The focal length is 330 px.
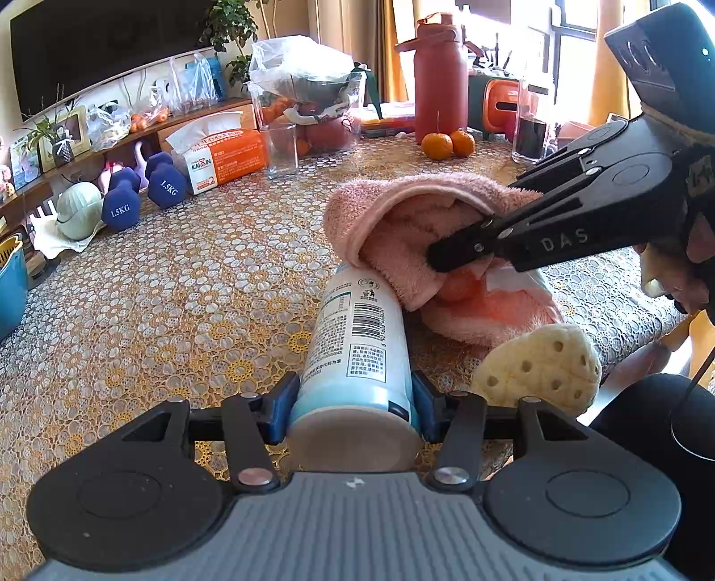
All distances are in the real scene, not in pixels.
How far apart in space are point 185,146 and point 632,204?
1.745 feet

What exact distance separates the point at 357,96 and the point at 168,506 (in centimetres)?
60.7

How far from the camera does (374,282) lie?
0.597ft

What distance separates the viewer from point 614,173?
99 millimetres

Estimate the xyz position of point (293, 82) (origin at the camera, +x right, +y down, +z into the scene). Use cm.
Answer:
(-9.4, -33.4, 43.6)

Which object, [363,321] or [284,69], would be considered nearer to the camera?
[363,321]

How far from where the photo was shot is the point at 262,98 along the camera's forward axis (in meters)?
0.49

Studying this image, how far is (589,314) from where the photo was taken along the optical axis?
233 mm

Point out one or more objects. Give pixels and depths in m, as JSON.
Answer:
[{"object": "fluffy pink towel", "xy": [402, 210], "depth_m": 0.175}]

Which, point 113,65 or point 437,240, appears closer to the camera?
point 437,240

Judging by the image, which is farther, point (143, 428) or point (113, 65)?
point (113, 65)

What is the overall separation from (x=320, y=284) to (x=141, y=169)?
155.4 centimetres

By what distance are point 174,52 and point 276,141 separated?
152.0 cm

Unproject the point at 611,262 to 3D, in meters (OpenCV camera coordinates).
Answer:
(0.285, -0.039, 0.287)

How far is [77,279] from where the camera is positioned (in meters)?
0.31

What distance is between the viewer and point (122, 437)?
6.3 cm

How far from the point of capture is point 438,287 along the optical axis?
0.612ft

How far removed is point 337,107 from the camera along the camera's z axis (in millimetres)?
503
